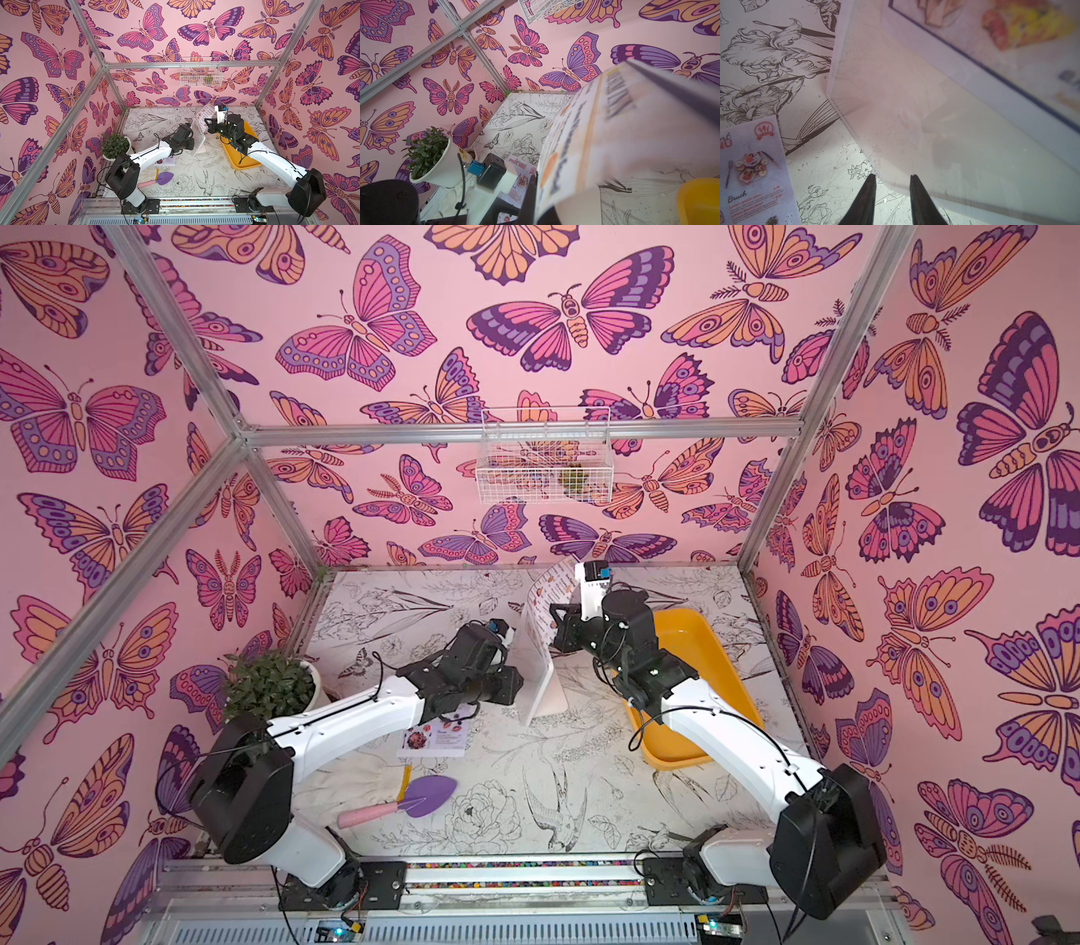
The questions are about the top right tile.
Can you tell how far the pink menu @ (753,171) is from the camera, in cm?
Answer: 15.8 cm
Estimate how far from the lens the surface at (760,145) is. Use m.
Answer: 0.164 m
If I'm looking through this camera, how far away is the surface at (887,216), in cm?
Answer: 19.3 cm
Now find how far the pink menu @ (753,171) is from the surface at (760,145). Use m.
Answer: 0.029 m
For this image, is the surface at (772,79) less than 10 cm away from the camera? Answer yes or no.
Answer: no
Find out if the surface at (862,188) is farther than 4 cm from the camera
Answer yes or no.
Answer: yes
